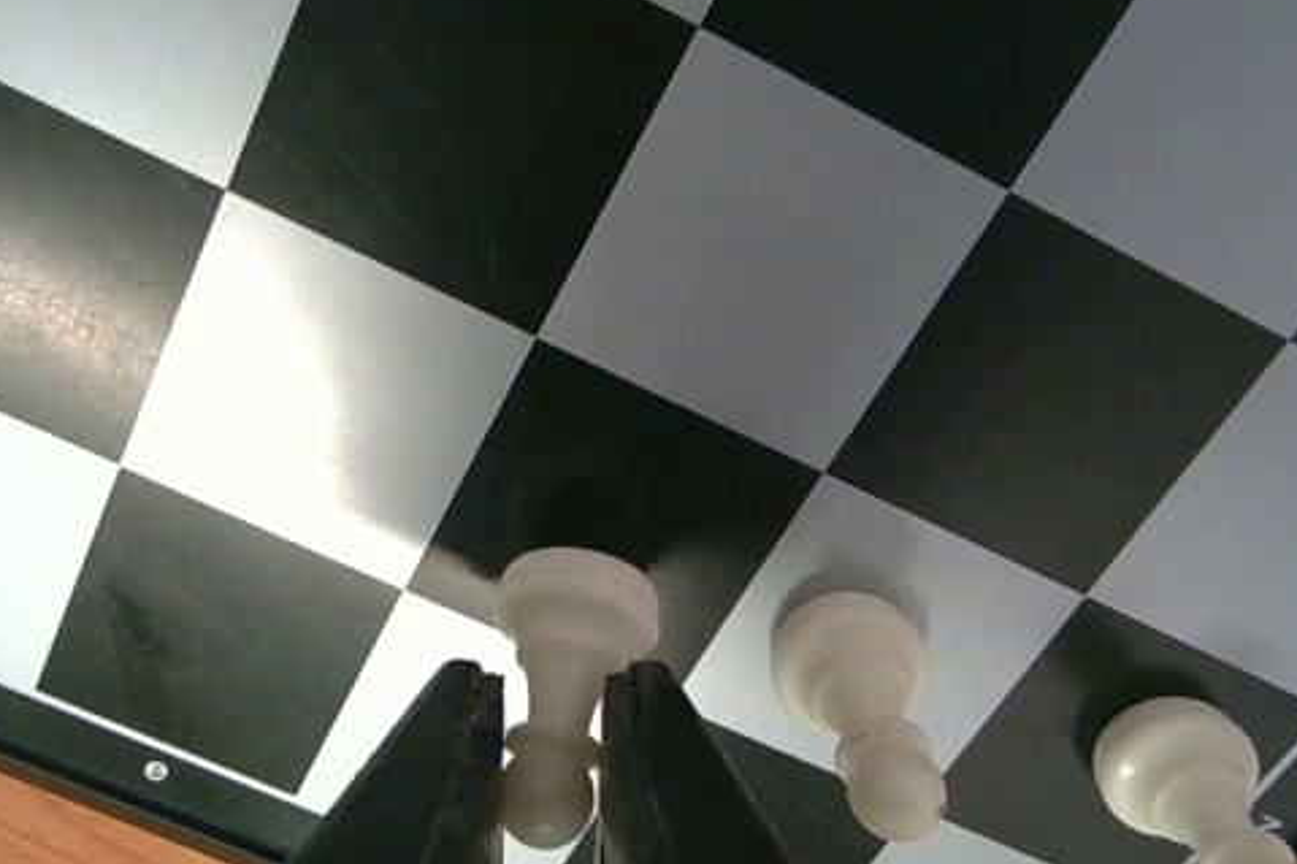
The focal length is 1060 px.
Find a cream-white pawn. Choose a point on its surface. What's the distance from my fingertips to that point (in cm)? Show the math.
Where the fingertips would meet: at (565, 702), depth ≈ 9.6 cm
Cream-white pawn: at (848, 656), depth ≈ 10.5 cm
Forward = object depth − fingertip depth = 10.5 − 9.6 = 0.9 cm
Right of the fingertips ≈ 2.8 cm
Down from the fingertips ≈ -0.1 cm
Total distance = √(forward² + right² + down²) = √(0.9² + 2.8² + (-0.1)²) = 2.9 cm
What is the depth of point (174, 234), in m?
0.098
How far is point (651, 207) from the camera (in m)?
0.096
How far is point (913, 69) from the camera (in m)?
0.091
